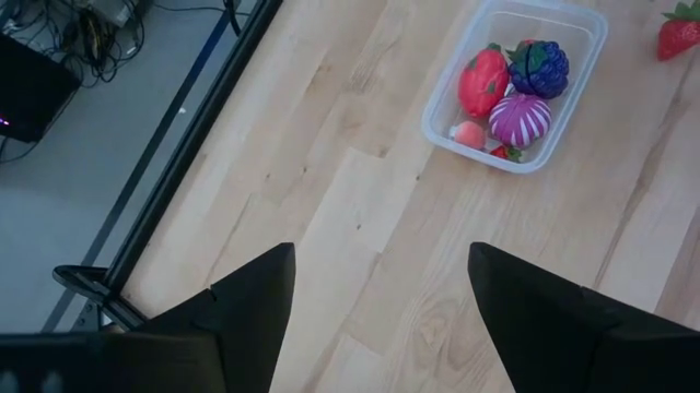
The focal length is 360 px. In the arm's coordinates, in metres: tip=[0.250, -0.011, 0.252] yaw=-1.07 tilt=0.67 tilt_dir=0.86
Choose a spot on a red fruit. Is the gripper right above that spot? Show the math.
Red fruit: pixel (485, 76)
Spot straight below the gripper: (433, 286)
Offset right in the picture ≈ 0.063 m
Offset up in the picture ≈ 0.196 m
Picture right, in the arm's axes = (cos(yaw), sin(yaw)) = (cos(-1.07), sin(-1.07)) = (0.480, -0.877)
Picture up, in the arm's axes = (-sin(yaw), cos(yaw)) = (0.877, 0.480)
Move = offset right × picture right + offset up × picture up = 0.063 × (0.480, -0.877) + 0.196 × (0.877, 0.480) = (0.202, 0.039) m
New position = tip + move = (0.250, -0.011) + (0.202, 0.039) = (0.452, 0.028) m
Length of the move = √(0.202² + 0.039²) = 0.206 m
Lined up (within 0.02 m)? 0.206 ≥ 0.02, so no
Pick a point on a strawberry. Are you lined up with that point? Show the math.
Strawberry: pixel (679, 34)
Spot straight below the gripper: (433, 286)
Offset right in the picture ≈ 0.234 m
Offset up in the picture ≈ 0.220 m
Picture right, in the arm's axes = (cos(yaw), sin(yaw)) = (cos(-1.07), sin(-1.07)) = (0.480, -0.877)
Picture up, in the arm's axes = (-sin(yaw), cos(yaw)) = (0.877, 0.480)
Move = offset right × picture right + offset up × picture up = 0.234 × (0.480, -0.877) + 0.220 × (0.877, 0.480) = (0.305, -0.100) m
New position = tip + move = (0.250, -0.011) + (0.305, -0.100) = (0.555, -0.111) m
Length of the move = √(0.305² + (-0.100)²) = 0.321 m
Lined up (within 0.02 m)? 0.321 ≥ 0.02, so no
